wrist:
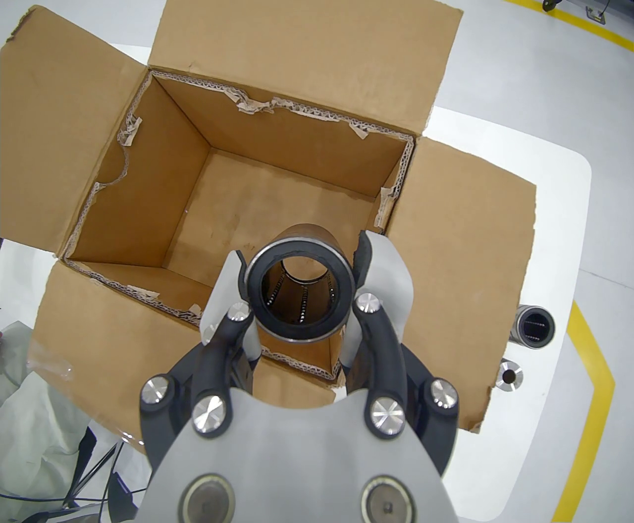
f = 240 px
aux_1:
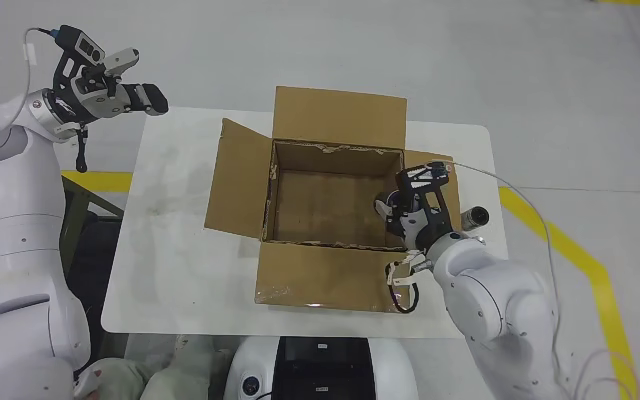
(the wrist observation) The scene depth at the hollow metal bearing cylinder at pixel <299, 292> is 141 mm.
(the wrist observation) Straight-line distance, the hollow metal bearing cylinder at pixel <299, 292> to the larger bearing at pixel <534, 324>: 321 mm.
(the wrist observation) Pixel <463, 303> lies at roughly 191 mm from the camera.
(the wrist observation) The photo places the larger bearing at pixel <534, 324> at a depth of 270 mm.
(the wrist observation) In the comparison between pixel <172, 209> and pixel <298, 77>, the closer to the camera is pixel <298, 77>.
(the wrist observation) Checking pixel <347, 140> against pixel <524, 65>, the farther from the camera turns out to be pixel <524, 65>.
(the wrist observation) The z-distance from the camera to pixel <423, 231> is 201 mm.
